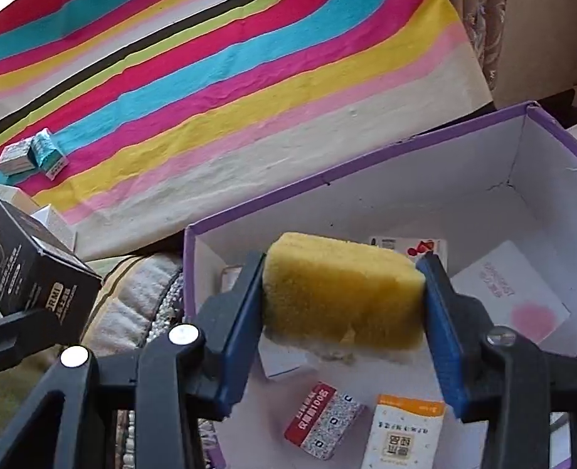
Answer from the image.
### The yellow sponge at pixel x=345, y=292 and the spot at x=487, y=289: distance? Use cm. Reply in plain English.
Straight-line distance, the yellow sponge at pixel x=345, y=292 to the spot at x=487, y=289: 22.2 centimeters.

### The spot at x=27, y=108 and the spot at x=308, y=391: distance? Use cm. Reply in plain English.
Straight-line distance, the spot at x=27, y=108 to the spot at x=308, y=391: 60.2 centimeters.

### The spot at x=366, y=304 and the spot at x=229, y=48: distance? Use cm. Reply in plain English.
Straight-line distance, the spot at x=366, y=304 to the spot at x=229, y=48: 39.8 centimeters.

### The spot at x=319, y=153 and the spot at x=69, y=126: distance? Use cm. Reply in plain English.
Straight-line distance, the spot at x=319, y=153 to the spot at x=69, y=126: 35.0 centimeters.

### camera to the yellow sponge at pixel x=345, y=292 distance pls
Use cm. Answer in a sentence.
The scene depth at the yellow sponge at pixel x=345, y=292 is 10.1 centimeters.

